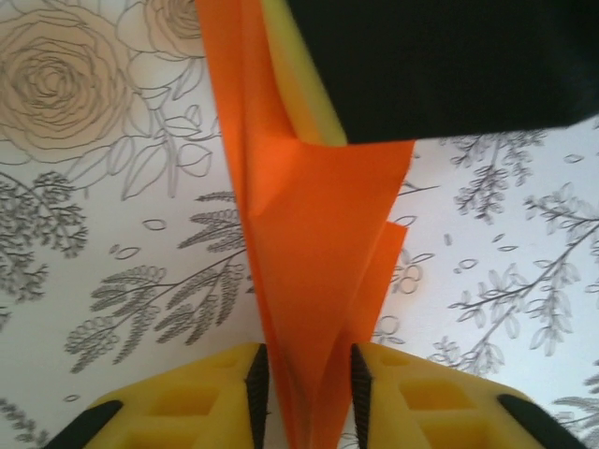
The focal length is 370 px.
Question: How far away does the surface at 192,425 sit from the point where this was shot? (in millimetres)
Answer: 58

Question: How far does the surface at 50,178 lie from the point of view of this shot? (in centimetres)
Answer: 9.5

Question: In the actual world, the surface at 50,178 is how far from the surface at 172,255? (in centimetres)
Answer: 3.8

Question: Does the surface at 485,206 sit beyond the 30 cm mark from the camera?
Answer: Nope.

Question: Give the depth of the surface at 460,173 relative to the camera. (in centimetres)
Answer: 11.1

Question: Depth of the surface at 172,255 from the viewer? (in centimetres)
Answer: 9.8

